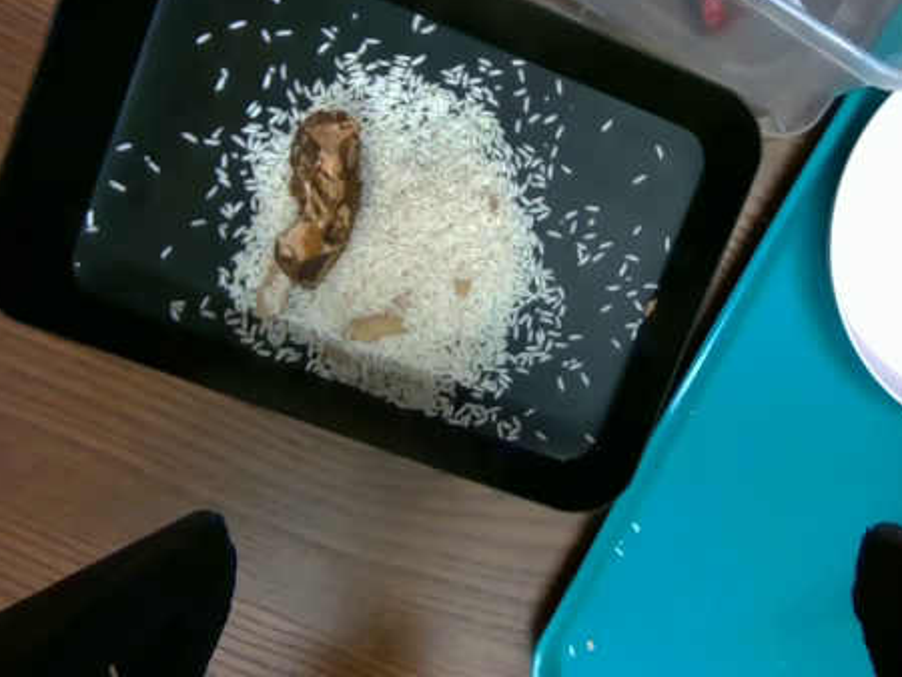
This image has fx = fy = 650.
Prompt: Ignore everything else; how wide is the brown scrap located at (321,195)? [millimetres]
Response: My estimate is 28 mm.

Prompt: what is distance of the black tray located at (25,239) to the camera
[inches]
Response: Looks like 10.2 in.

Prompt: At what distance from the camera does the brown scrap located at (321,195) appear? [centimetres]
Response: I'd say 26.4 cm.

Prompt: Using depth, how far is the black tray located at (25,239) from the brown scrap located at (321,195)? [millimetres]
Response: I get 120 mm.

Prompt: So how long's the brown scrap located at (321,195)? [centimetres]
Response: I make the brown scrap located at (321,195) about 7.3 cm.

